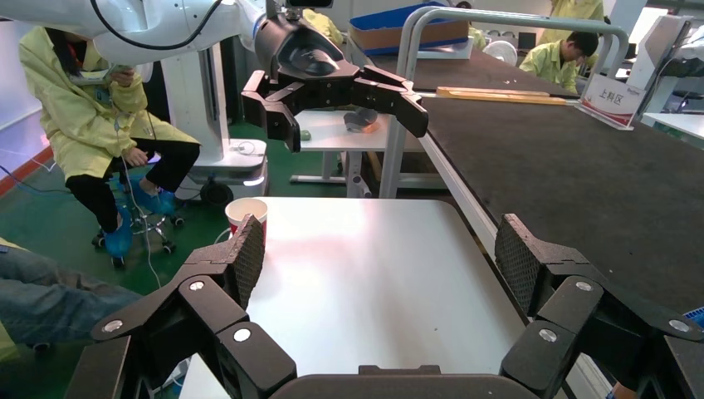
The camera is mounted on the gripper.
What depth would a depth sensor at the camera report for pixel 171,327, in metres? A rough figure will do. Reply in plain English. Pixel 171,327 has a depth from the camera of 0.1m.
Which lies at the greater depth: the seated person at 100,109 or pixel 457,129? Reply in plain English. Looking at the seated person at 100,109 and pixel 457,129, the one further back is the seated person at 100,109.
